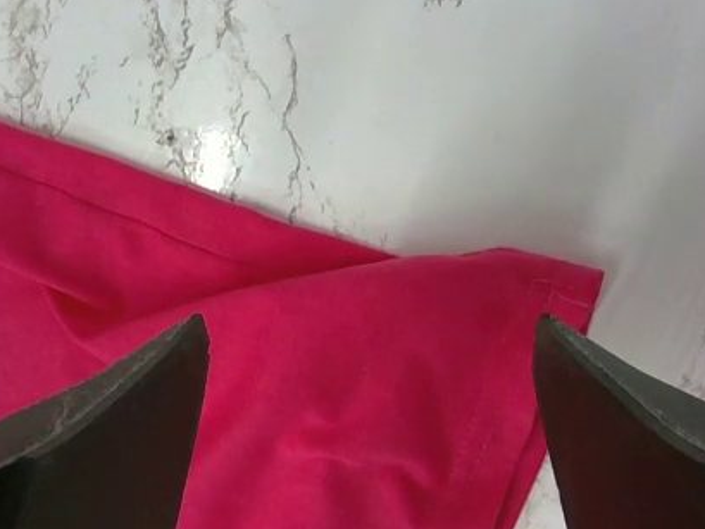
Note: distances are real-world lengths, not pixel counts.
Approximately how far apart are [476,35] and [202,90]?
0.091 meters

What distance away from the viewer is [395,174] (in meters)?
0.218

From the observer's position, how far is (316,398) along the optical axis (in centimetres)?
23.8

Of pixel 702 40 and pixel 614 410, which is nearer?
pixel 614 410

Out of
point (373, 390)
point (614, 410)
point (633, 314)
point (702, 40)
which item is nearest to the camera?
point (614, 410)

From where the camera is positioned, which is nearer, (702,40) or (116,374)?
(116,374)

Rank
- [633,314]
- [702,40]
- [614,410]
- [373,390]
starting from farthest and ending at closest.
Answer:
1. [373,390]
2. [633,314]
3. [702,40]
4. [614,410]

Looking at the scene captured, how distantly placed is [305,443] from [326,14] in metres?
0.147

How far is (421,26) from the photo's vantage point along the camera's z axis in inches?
8.16

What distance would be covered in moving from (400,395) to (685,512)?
0.158m

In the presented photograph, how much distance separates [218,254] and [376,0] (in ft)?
0.324

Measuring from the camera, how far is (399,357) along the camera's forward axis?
229mm

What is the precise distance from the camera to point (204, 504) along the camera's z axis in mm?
256

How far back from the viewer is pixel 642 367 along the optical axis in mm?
216

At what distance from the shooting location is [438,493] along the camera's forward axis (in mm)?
237

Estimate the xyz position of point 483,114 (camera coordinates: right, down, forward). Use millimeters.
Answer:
(41, -47, 209)

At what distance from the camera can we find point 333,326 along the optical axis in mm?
230

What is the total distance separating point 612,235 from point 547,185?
0.026m

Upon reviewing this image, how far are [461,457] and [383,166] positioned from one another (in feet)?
0.339

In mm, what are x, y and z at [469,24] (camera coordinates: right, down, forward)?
(36, -74, 204)

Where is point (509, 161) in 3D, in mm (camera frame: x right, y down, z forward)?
(50, -33, 211)

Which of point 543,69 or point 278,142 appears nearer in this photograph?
point 543,69

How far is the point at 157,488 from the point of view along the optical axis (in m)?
0.118
